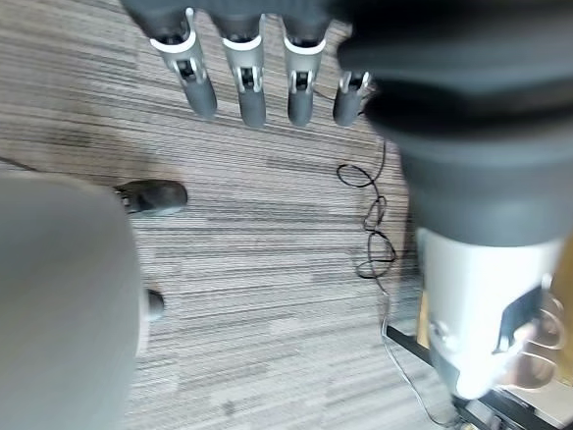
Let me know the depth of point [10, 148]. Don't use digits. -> Four hundred ninety millimetres.
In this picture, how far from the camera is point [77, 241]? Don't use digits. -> One hundred ninety-four millimetres.
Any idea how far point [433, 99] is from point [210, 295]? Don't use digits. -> Six hundred forty-three millimetres.
